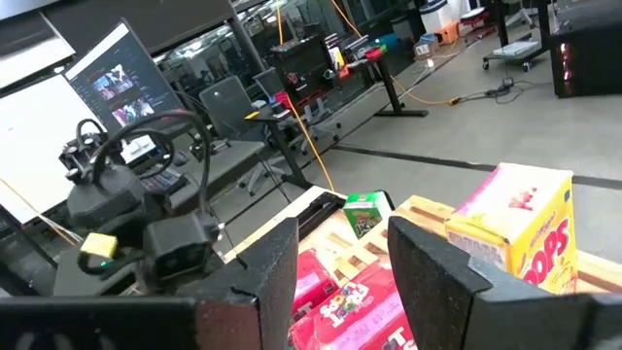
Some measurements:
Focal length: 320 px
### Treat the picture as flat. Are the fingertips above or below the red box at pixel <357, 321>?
Above.

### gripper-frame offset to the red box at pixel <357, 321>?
Right 11 millimetres / down 75 millimetres / forward 32 millimetres.

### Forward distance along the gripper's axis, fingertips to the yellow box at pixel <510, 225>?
57 millimetres.

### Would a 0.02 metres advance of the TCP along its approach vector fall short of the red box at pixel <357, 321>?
Yes.

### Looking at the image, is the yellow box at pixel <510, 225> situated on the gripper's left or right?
Right.

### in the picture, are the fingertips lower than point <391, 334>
No.

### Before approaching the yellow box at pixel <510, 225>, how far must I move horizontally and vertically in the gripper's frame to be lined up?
Right 97 millimetres / down 32 millimetres.

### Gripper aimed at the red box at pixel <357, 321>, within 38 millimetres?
No.

